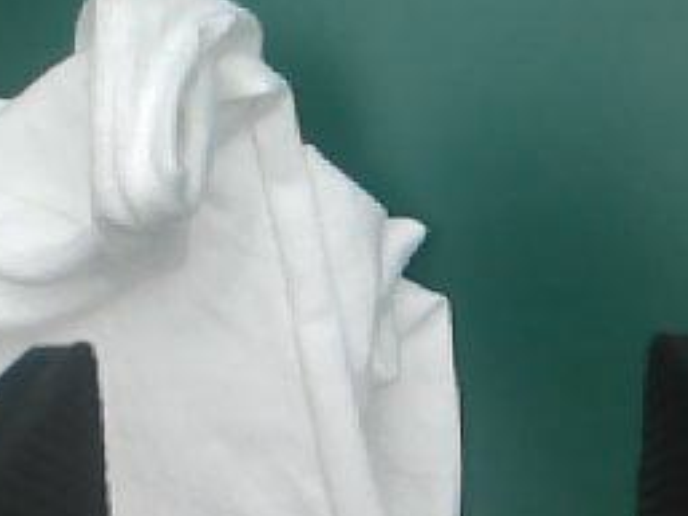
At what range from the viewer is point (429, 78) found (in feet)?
0.84

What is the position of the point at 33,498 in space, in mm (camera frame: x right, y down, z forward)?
(-23, 18, 103)

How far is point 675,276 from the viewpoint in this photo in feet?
0.83

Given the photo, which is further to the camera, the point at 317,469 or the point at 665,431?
the point at 317,469

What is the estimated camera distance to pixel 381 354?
25.1cm

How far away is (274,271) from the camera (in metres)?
0.23

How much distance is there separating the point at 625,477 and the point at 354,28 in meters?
0.10

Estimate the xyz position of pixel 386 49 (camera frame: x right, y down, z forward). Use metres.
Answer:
(0.008, -0.041, 0.257)

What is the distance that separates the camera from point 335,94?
25.9 cm

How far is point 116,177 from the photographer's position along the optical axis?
0.572ft

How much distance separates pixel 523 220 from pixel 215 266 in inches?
2.41

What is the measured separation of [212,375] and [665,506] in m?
0.14

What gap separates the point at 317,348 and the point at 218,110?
0.159 ft

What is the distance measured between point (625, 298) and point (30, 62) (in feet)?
0.42

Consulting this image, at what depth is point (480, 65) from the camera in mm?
255

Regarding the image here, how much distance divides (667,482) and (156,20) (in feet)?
0.33

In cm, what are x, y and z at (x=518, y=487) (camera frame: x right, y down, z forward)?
(3.3, 4.3, 26.0)

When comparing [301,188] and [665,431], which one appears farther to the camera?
[301,188]

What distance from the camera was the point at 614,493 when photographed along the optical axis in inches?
10.12

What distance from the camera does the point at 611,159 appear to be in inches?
9.94
